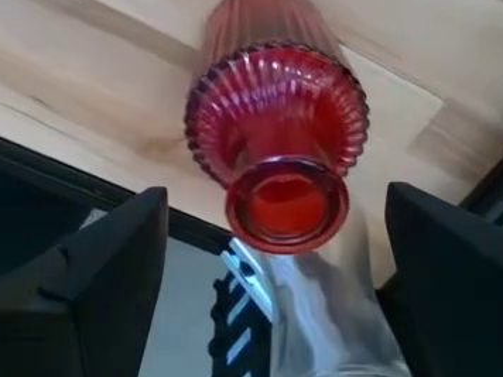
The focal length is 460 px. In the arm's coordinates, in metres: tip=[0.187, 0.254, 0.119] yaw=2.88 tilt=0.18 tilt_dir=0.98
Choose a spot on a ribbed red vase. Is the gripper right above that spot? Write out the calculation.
Ribbed red vase: at (277, 106)
Going straight down, the gripper lands at: (278, 178)
Error right in the picture ≈ 0.000 m
Error up in the picture ≈ 0.006 m
Picture right, in the arm's axes = (cos(yaw), sin(yaw)) = (cos(2.88), sin(2.88)) = (-0.966, 0.259)
Picture up, in the arm's axes = (-sin(yaw), cos(yaw)) = (-0.259, -0.966)
Move = error right × picture right + error up × picture up = 0.000 × (-0.966, 0.259) + 0.006 × (-0.259, -0.966) = (-0.002, -0.006) m
Goal = tip + move = (0.187, 0.254) + (-0.002, -0.006) = (0.185, 0.248) m
Distance to move = √((-0.002)² + (-0.006)²) = 0.006 m
Lined up (within 0.02 m)? 0.006 < 0.02, so yes
